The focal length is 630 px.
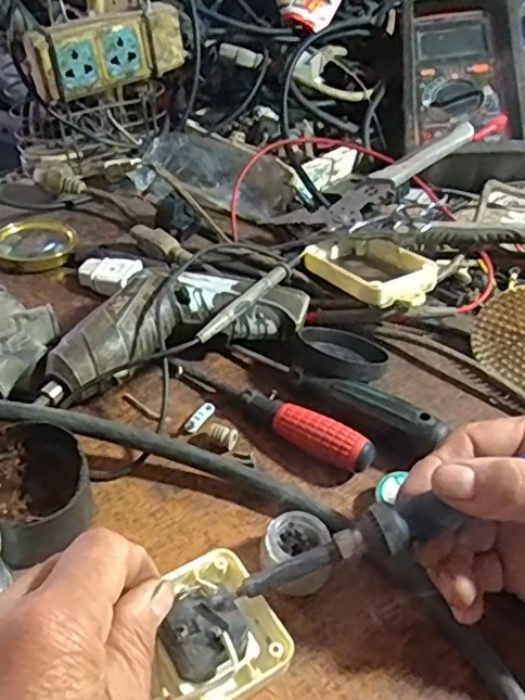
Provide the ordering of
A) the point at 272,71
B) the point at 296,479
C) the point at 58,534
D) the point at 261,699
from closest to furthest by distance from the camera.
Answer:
1. the point at 261,699
2. the point at 58,534
3. the point at 296,479
4. the point at 272,71

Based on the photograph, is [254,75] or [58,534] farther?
[254,75]

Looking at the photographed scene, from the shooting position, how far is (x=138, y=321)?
0.390 m

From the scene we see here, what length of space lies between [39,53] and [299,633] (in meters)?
0.470

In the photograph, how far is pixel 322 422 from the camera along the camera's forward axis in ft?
1.188

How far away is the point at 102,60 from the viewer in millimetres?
535

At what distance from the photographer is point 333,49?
66.9 cm

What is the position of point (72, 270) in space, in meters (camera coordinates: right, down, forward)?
(-0.149, -0.062, 0.487)

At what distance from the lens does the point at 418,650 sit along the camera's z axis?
0.945 feet

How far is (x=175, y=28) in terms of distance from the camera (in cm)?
55.6

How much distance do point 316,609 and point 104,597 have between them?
0.127 meters

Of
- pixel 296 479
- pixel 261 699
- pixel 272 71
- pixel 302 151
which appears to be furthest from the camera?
pixel 272 71

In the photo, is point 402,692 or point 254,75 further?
point 254,75

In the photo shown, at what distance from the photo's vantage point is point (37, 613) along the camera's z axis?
0.186m

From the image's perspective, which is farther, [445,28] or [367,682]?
[445,28]

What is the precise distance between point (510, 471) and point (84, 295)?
32.6 cm

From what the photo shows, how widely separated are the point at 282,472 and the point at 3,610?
189 millimetres

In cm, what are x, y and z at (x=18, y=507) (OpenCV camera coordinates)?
(-12.2, 7.9, 31.1)

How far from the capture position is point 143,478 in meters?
0.347

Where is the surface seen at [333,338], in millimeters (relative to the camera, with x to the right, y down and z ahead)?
(48, -8, 436)

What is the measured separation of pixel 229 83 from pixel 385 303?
349mm

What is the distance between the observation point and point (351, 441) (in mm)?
353

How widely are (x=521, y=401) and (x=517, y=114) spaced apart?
0.956ft
